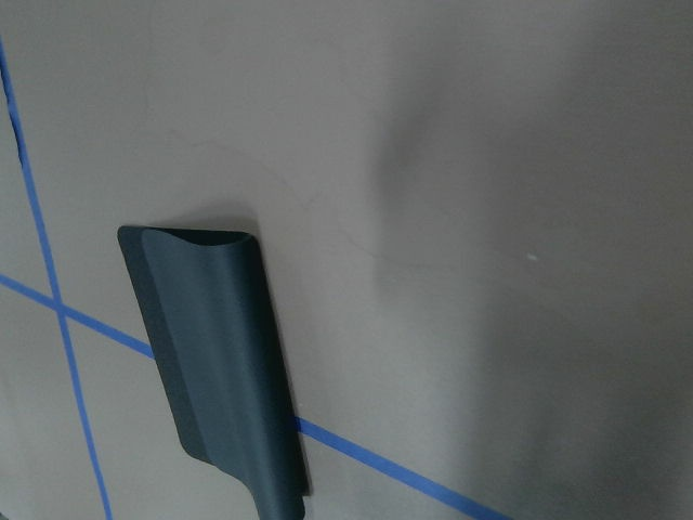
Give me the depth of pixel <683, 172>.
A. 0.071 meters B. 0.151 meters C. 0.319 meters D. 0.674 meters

B

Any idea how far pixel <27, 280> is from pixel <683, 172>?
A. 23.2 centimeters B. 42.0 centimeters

B

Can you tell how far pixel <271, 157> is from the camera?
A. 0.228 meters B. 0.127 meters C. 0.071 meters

A

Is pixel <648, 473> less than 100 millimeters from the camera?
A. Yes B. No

B

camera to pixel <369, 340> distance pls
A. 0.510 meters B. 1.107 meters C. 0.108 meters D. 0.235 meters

D

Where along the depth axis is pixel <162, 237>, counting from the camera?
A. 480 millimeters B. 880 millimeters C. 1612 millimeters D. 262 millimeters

D

